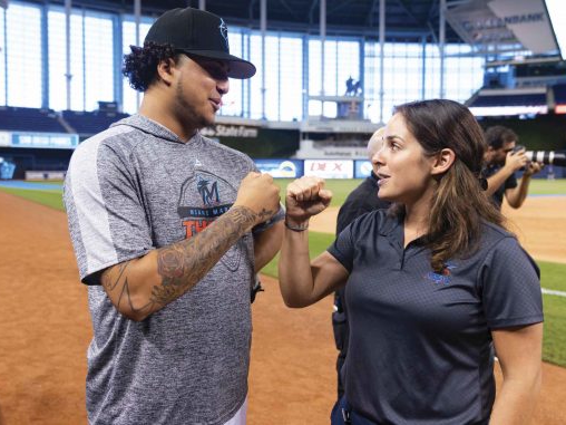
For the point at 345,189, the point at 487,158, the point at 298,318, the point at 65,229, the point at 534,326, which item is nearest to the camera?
the point at 534,326

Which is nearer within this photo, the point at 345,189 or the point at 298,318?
the point at 298,318

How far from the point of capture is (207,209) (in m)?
2.39

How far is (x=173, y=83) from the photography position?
8.12 feet

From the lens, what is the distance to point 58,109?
68.2 m

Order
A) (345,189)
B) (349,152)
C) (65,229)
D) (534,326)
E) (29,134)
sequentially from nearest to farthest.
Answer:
1. (534,326)
2. (65,229)
3. (345,189)
4. (29,134)
5. (349,152)

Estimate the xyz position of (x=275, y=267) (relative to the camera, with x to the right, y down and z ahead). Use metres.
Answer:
(-0.15, 1.14, 11.98)

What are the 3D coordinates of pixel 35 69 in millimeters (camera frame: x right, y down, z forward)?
(-27829, -16019, 65289)

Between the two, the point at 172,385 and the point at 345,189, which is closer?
the point at 172,385

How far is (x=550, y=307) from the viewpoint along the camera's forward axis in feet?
27.5

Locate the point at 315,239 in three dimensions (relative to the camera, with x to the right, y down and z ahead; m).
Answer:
(0.88, 0.72, 15.40)

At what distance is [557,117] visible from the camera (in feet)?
225

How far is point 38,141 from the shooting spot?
58.5 m

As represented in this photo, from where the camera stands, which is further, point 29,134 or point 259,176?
point 29,134

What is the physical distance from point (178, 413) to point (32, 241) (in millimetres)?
14932

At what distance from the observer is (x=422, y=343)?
7.61ft

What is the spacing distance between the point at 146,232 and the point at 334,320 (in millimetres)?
2853

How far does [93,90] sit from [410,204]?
72090 mm

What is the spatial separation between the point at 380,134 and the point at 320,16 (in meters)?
75.8

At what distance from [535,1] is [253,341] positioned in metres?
67.9

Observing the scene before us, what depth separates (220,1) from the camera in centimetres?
7279

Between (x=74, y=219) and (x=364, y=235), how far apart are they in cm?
128

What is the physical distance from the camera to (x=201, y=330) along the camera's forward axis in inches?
91.4
